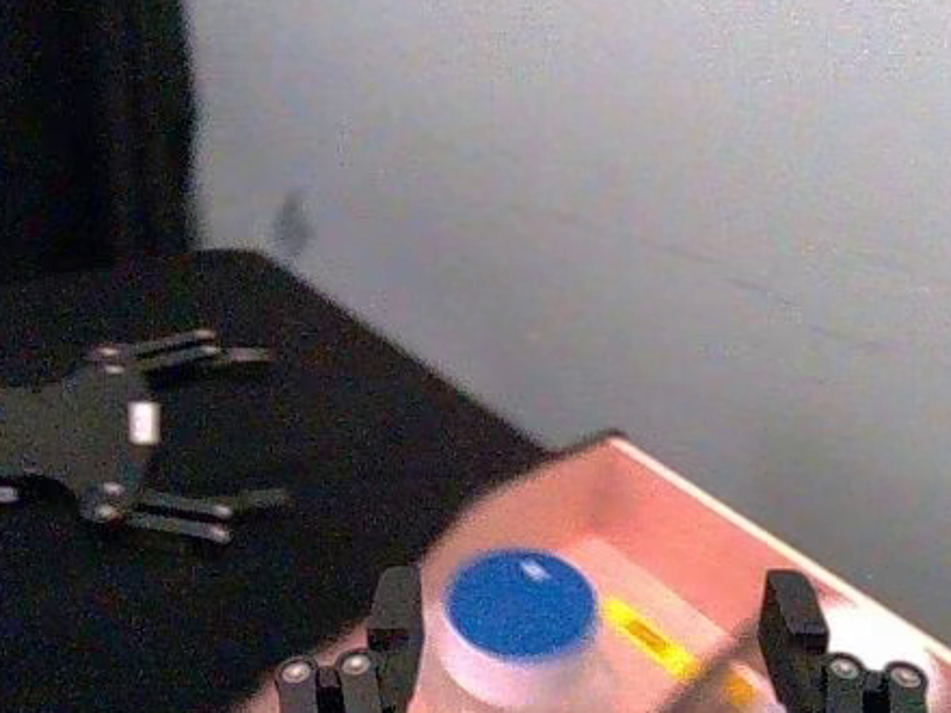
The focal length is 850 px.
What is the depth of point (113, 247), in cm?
91.7
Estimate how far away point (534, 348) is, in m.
0.601
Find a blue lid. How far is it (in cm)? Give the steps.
Position in the image: (519, 603)
Endpoints: (446, 604), (595, 604)
Size in pixels = 595 - 446 = 149 px
Real size ≈ 4.9 cm
Depth = focal length × real size / size in pixels = 850 × 4.9 / 149 = 28.0 cm
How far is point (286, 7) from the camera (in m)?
0.726
